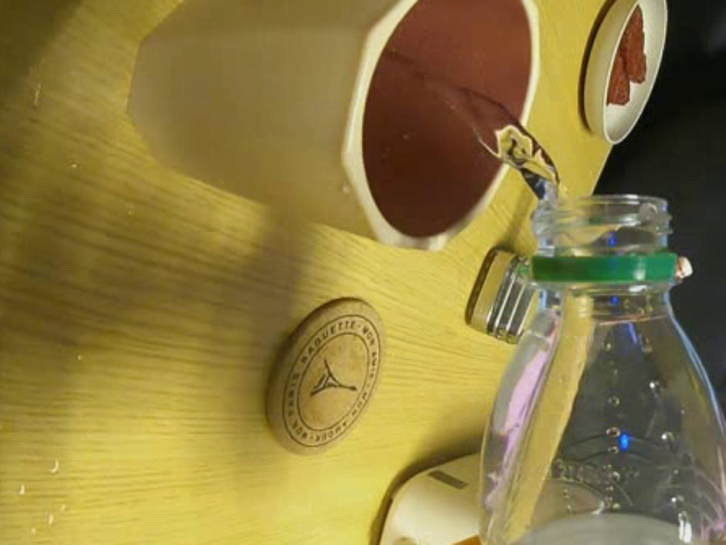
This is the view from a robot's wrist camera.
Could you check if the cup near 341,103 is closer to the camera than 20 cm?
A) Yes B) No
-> A
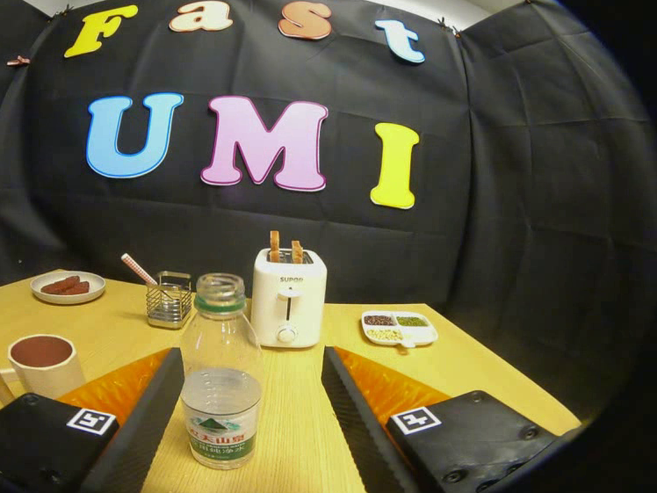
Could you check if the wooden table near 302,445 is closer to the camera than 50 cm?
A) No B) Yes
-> B
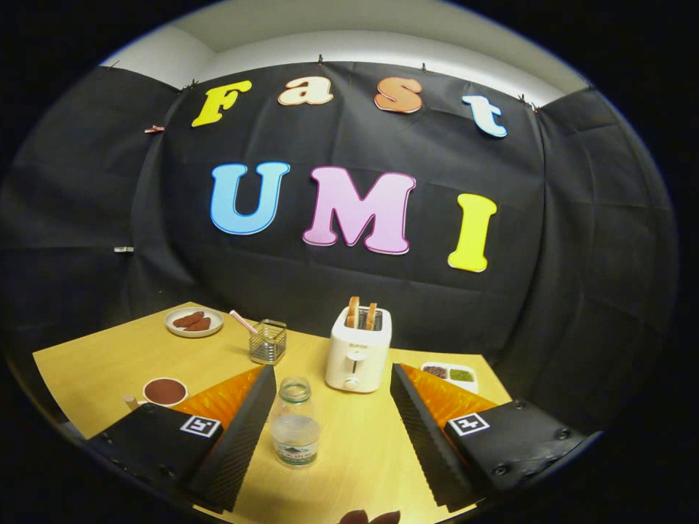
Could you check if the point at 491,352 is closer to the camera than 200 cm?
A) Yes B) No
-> A
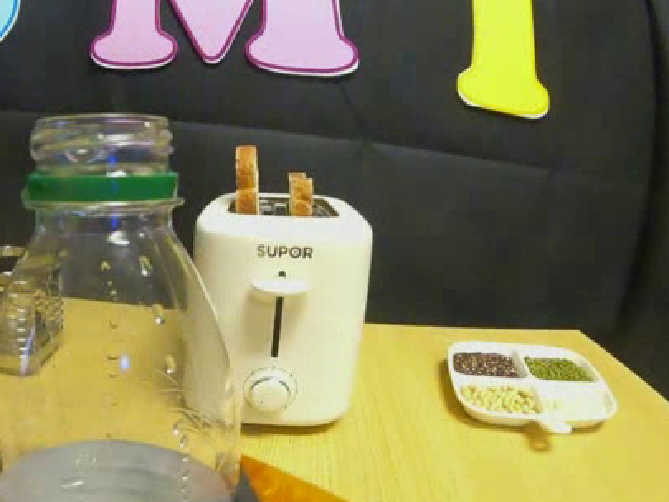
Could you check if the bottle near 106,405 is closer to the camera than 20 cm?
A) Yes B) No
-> A
